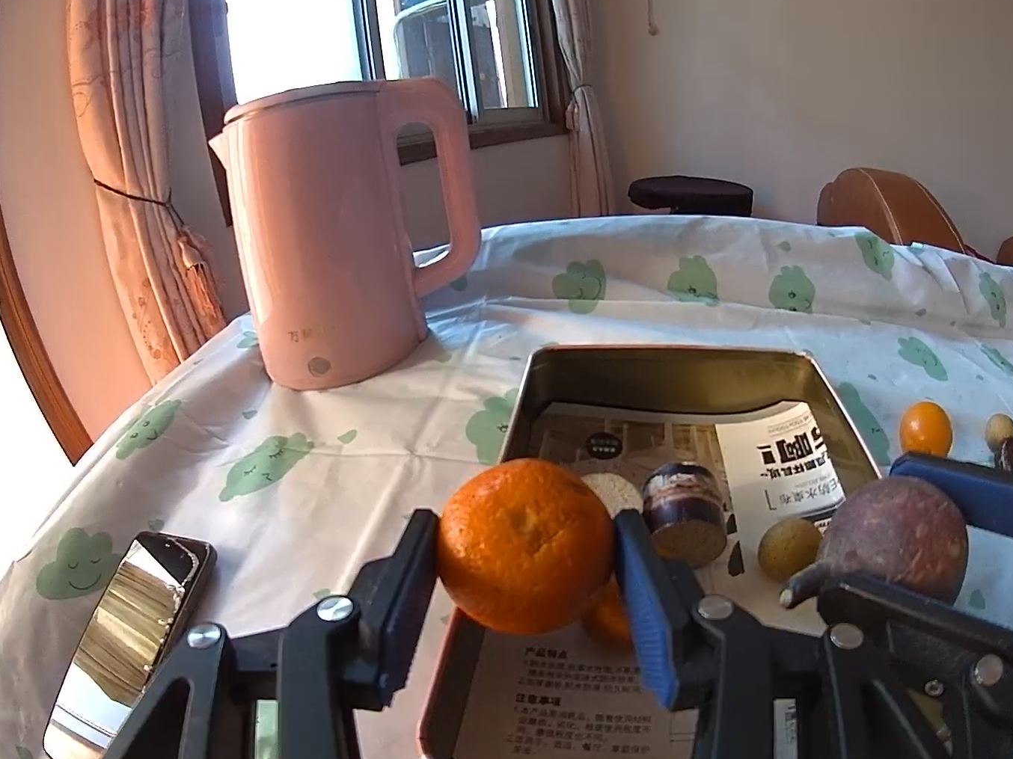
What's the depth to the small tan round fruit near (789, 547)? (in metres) About 0.15 m
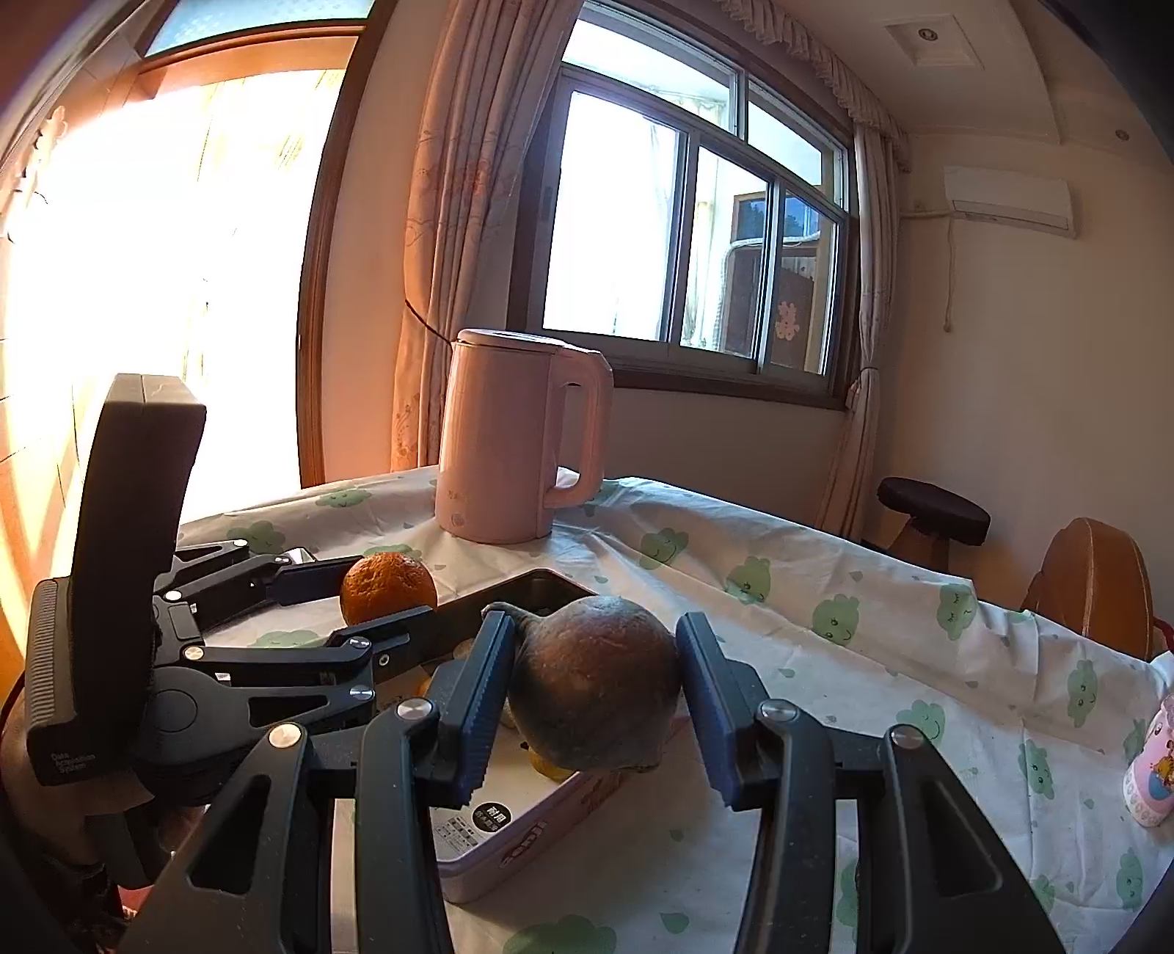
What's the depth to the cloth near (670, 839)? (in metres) About 0.18 m
